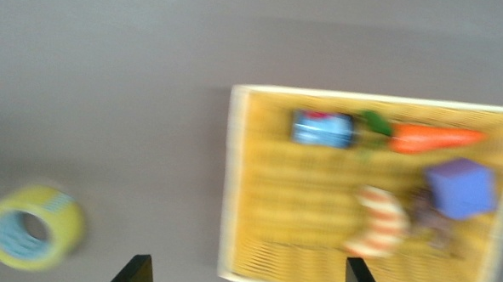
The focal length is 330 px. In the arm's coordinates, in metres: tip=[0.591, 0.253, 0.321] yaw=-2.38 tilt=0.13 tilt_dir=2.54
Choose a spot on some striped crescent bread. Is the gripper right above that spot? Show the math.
Striped crescent bread: at (380, 221)
Going straight down, the gripper lands at: (258, 135)
Offset right in the image ≈ 0.174 m
Offset up in the image ≈ -0.129 m
Image right, in the arm's axes = (cos(yaw), sin(yaw)) = (cos(-2.38), sin(-2.38)) = (-0.724, -0.690)
Image up, in the arm's axes = (-sin(yaw), cos(yaw)) = (0.690, -0.724)
Move = offset right · image right + offset up · image up = 0.174 · (-0.724, -0.690) + (-0.129) · (0.690, -0.724) = (-0.215, -0.027) m
New position = tip + move = (0.591, 0.253) + (-0.215, -0.027) = (0.376, 0.226) m
Distance to move = √((-0.215)² + (-0.027)²) = 0.217 m
Lined up (within 0.02 m)? 0.217 ≥ 0.02, so no
